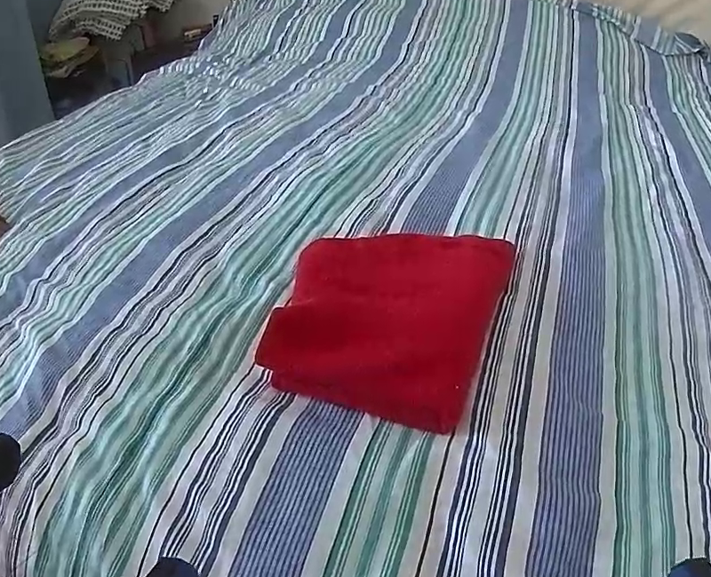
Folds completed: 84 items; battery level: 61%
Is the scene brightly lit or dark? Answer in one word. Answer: Bright
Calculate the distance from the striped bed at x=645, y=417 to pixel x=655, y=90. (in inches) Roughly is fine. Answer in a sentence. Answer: Measured point to point, the striped bed at x=645, y=417 and pixel x=655, y=90 are 44 in apart.
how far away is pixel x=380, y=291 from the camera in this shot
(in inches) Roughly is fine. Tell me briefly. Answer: The depth of pixel x=380, y=291 is 22 in.
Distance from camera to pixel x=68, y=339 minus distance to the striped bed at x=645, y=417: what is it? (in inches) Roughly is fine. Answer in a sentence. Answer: The depth offset of pixel x=68, y=339 relative to the striped bed at x=645, y=417 is 5 in.
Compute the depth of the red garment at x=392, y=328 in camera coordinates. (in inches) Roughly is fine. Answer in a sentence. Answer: The distance from the camera to the red garment at x=392, y=328 is 20 in.
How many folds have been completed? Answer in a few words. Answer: 84 items
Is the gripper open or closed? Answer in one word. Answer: Open
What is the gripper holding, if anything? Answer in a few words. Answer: Nothing
